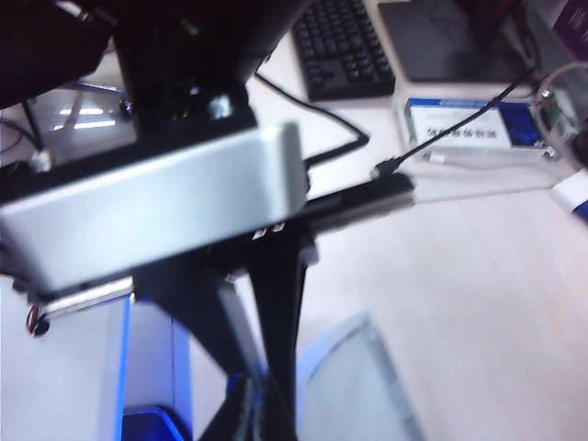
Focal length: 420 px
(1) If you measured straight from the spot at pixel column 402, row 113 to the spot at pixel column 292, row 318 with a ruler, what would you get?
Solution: 51.8cm
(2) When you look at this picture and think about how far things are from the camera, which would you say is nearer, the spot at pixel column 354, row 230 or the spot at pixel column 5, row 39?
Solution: the spot at pixel column 5, row 39
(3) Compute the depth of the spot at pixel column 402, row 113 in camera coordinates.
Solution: 62.2cm
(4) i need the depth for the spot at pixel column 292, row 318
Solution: 17.0cm
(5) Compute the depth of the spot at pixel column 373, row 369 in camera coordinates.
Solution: 42.2cm
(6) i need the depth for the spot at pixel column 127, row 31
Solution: 17.3cm
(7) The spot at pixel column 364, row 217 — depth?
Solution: 18.2cm
